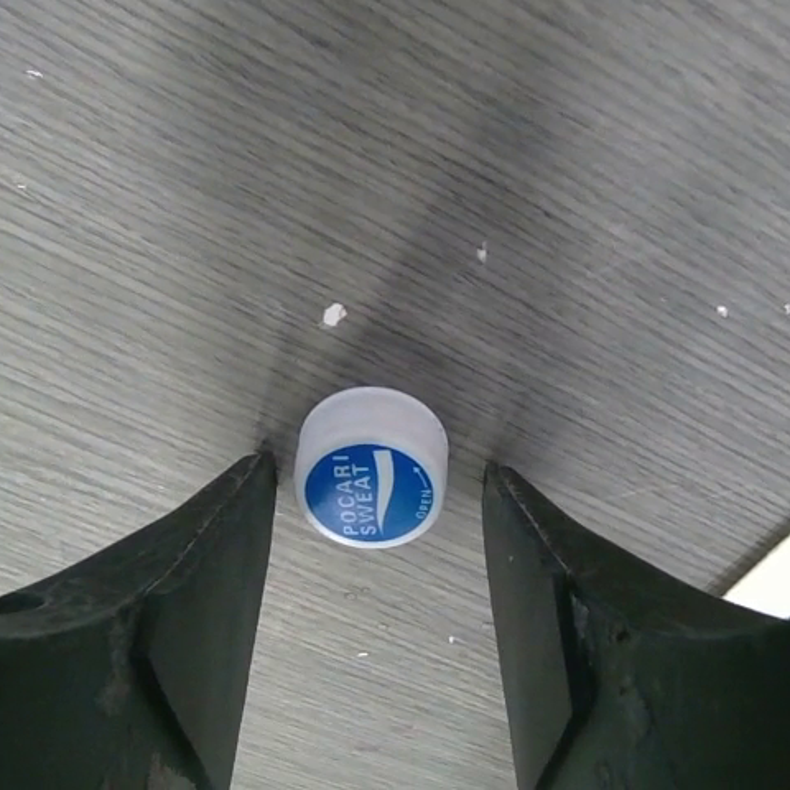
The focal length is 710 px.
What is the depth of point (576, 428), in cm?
14.3
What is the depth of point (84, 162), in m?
0.118
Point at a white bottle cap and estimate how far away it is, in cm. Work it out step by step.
Location: (372, 440)
Edge pixels: (365, 547), (376, 386)
Span in the image = √((376 − 365)² + (547 − 386)²) = 161 px
Physical span ≈ 3.2 cm
Distance from the camera = focal length × physical span ÷ span in the image = 710 × 3.2 ÷ 161 = 14.1 cm
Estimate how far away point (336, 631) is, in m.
0.179
